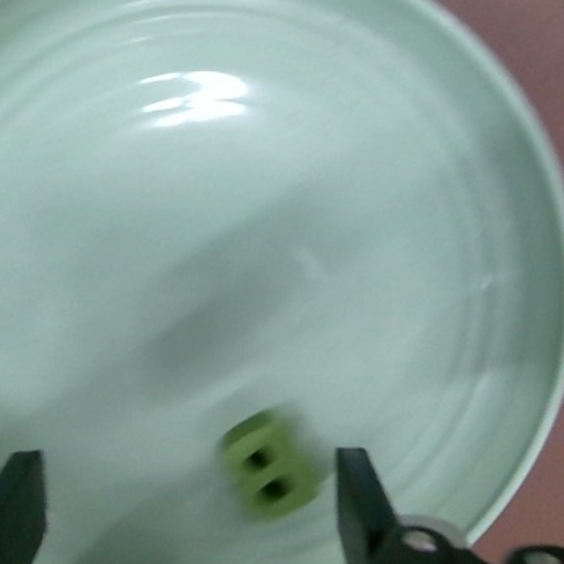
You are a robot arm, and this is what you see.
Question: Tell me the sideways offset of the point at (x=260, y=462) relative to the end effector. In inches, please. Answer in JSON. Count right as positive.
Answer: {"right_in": 0.8}

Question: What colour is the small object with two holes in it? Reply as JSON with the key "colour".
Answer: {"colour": "green"}

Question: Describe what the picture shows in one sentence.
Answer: A small green block with two dark holes sits in a large, shiny, pale green round dish, with the dark fingers of a gripper at the bottom edge and a reddish-brown surface beyond the dish.

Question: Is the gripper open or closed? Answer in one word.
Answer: Open

